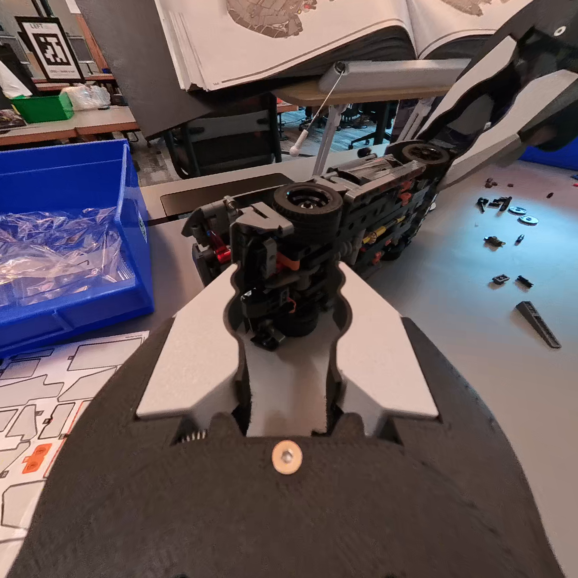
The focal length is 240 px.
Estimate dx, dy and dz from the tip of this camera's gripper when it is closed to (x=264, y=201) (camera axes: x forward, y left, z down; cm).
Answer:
(0.6, 1.6, -4.2)

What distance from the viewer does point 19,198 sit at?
0.344 m

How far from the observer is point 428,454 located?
53 mm

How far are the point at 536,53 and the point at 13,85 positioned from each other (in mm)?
2217

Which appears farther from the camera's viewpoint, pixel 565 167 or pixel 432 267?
pixel 565 167

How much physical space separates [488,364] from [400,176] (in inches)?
6.72

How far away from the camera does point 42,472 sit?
0.152 m

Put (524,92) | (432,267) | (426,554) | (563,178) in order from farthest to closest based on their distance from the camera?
(563,178), (432,267), (524,92), (426,554)

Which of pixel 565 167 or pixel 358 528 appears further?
pixel 565 167

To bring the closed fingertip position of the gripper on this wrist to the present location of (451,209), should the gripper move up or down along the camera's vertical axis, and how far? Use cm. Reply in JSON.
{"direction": "up", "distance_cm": 11.7}

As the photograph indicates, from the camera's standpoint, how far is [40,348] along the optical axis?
0.218 metres

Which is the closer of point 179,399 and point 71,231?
point 179,399

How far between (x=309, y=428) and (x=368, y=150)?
24.4 centimetres

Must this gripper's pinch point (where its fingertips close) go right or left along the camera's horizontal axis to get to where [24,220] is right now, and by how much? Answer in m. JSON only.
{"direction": "left", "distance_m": 0.366}

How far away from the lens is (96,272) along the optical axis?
287 mm

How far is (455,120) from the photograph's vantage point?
0.790 ft

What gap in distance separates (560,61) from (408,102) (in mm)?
414

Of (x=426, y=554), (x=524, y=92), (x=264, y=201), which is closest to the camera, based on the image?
(x=426, y=554)

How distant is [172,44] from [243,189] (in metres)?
0.258

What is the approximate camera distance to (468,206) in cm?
41.0

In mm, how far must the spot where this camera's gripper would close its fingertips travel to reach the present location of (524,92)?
229

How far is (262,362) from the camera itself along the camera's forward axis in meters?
0.206

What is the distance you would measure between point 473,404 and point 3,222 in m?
0.512

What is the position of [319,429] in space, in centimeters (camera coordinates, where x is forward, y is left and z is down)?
(16.9, -2.1, 9.8)

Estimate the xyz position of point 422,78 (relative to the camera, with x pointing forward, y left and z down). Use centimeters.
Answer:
(27.9, -15.3, -24.2)

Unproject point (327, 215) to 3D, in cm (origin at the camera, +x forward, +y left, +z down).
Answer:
(14.0, -2.2, -4.2)

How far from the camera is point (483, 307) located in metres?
0.247
